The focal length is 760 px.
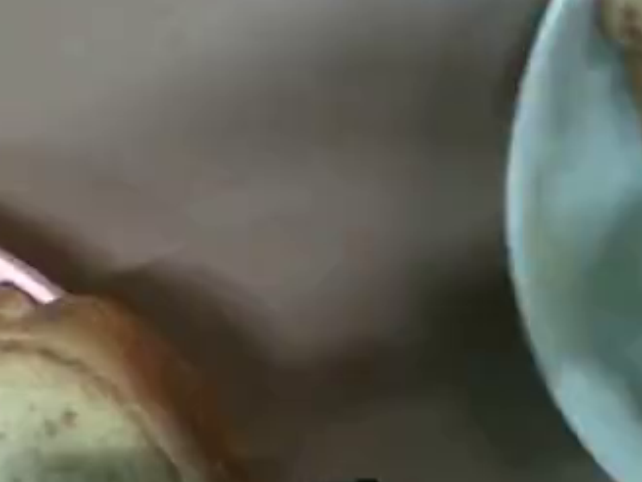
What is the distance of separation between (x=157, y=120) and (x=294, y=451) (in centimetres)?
9.2

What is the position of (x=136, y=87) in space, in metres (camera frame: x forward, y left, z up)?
(0.177, 0.044, 0.036)

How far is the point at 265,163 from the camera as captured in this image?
177 mm

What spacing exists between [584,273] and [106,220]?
0.363 feet

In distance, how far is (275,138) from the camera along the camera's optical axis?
17.5 cm

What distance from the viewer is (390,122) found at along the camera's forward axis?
171mm

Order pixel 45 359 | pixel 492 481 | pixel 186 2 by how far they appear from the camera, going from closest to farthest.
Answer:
pixel 45 359 → pixel 186 2 → pixel 492 481

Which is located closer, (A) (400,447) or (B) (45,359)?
(B) (45,359)

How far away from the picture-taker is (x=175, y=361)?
0.532ft

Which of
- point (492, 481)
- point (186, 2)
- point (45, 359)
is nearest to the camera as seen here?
point (45, 359)

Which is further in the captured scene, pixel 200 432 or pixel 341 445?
pixel 341 445

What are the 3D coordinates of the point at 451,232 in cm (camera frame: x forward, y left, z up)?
(17.6, -2.9, 0.2)

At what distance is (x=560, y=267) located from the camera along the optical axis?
15.5 centimetres

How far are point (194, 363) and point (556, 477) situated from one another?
9.3cm

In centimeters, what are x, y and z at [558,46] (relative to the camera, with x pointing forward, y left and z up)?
(14.1, -4.1, 3.4)

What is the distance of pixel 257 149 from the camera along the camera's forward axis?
0.580 feet

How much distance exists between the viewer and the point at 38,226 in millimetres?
191

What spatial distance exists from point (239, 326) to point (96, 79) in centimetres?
7.0

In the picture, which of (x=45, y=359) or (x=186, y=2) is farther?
(x=186, y=2)

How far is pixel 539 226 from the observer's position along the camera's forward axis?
0.15 meters

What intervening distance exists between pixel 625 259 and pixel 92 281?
12.4cm

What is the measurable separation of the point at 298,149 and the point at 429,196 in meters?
0.03

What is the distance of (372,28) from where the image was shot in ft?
0.54
